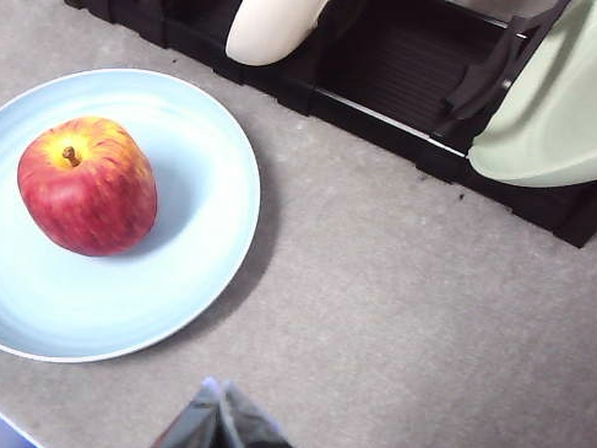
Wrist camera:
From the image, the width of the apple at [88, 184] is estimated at 7cm.
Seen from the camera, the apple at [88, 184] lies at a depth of 27cm.
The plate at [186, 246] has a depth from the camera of 33cm.
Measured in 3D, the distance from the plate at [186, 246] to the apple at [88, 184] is 8cm.
